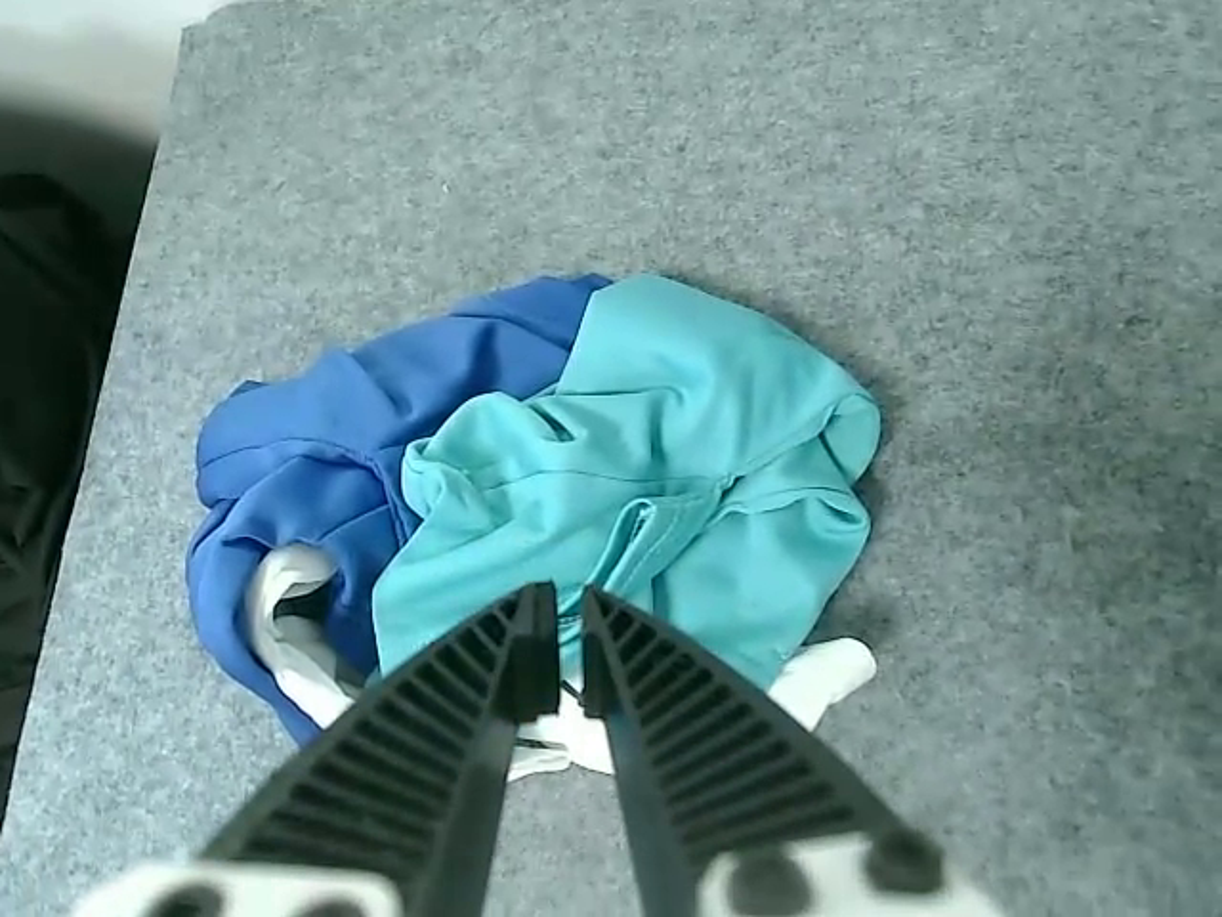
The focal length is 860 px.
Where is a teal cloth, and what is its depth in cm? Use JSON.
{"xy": [694, 453], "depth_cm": 30.0}
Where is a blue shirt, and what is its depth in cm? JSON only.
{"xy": [298, 457], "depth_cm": 30.4}
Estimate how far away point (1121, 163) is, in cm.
32.9
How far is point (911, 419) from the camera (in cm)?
32.9
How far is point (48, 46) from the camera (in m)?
0.58
